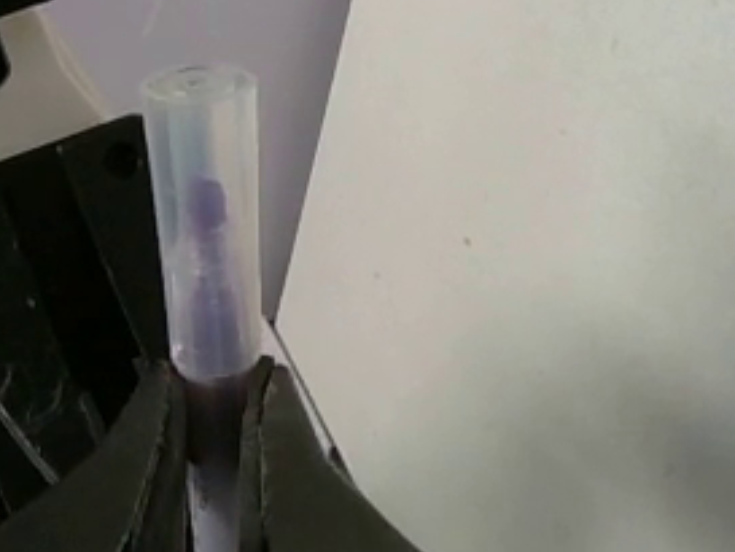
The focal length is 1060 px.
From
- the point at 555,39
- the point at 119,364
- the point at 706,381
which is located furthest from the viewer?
the point at 555,39

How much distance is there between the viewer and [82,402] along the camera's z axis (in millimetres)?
212

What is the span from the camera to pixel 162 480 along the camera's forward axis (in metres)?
0.106

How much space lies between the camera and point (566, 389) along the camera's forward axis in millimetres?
509

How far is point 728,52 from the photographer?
425 mm

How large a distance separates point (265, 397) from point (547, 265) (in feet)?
1.362

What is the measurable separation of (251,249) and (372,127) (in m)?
0.612

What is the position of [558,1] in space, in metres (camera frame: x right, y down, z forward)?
(0.094, -0.137, 0.534)

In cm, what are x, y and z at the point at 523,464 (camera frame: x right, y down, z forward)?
(7.7, 9.5, 53.9)

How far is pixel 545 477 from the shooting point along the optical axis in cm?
52.2

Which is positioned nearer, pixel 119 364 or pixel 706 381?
pixel 119 364

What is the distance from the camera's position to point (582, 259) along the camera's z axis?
0.504 meters

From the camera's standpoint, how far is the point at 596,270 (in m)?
0.495

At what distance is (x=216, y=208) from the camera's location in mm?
125

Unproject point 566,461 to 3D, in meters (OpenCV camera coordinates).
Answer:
(0.093, 0.087, 0.506)

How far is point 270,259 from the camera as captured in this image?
2.905 feet

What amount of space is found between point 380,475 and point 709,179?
334mm

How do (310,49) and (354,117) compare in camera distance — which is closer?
(354,117)

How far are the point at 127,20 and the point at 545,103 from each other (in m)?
0.359

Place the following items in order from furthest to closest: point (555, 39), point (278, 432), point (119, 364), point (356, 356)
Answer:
point (356, 356) → point (555, 39) → point (119, 364) → point (278, 432)

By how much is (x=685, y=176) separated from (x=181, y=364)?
34.8cm

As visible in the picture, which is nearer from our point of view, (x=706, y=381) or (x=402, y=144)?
(x=706, y=381)

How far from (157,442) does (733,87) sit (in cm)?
36.2
